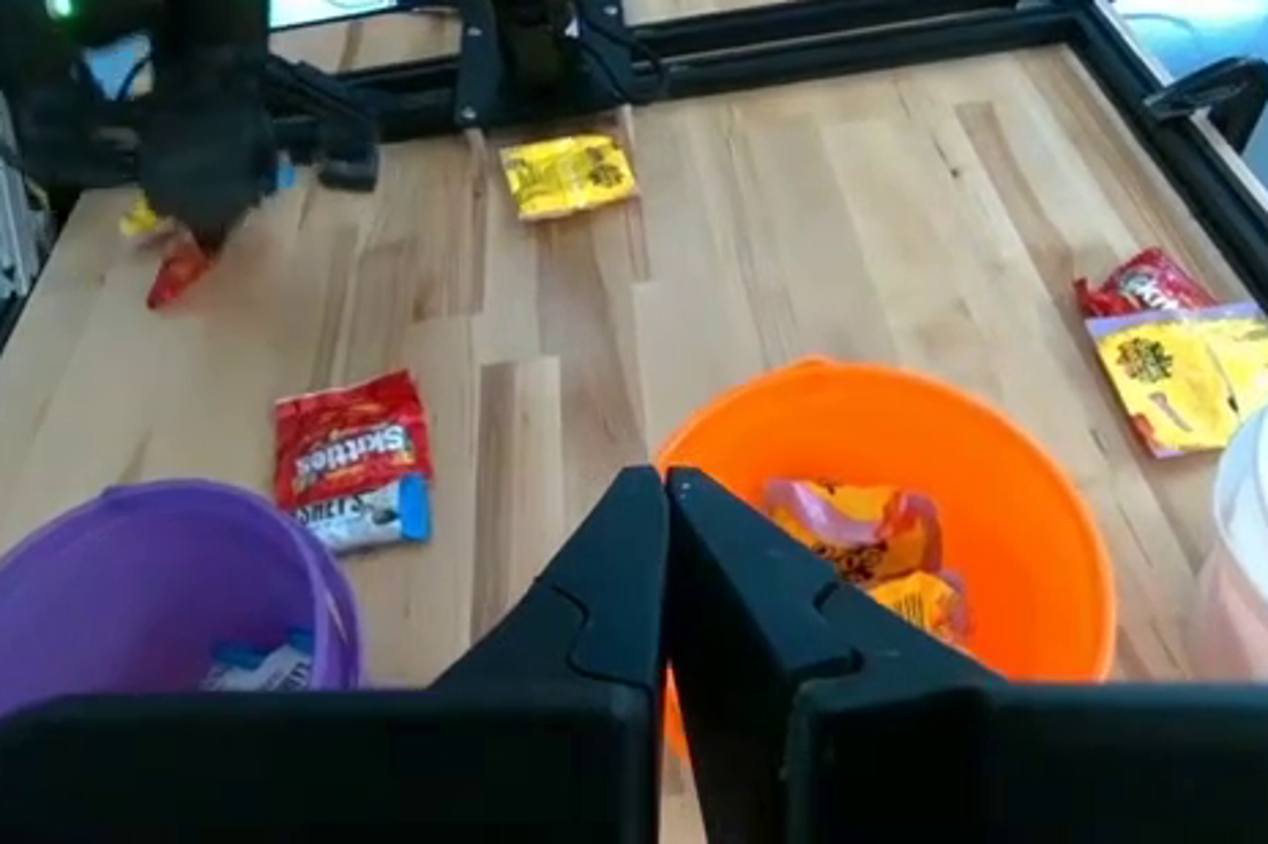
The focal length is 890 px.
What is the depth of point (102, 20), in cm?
37.3
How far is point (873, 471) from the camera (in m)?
0.34
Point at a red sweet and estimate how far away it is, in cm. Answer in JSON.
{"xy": [348, 430], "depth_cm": 46.8}
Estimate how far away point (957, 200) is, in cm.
52.5
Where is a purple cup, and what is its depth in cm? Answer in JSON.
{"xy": [173, 569], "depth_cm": 35.5}
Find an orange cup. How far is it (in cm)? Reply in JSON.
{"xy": [834, 422], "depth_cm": 33.3}
